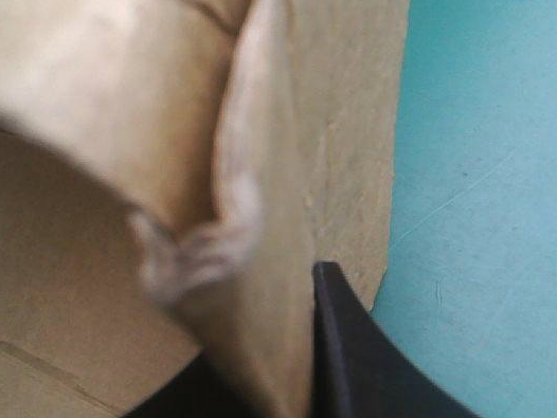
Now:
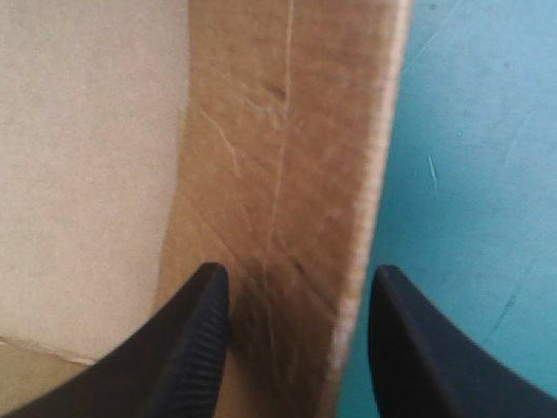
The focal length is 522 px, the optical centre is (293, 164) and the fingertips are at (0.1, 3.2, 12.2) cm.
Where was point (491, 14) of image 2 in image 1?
[508, 190]
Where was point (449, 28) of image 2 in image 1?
[474, 191]
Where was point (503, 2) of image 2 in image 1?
[519, 185]
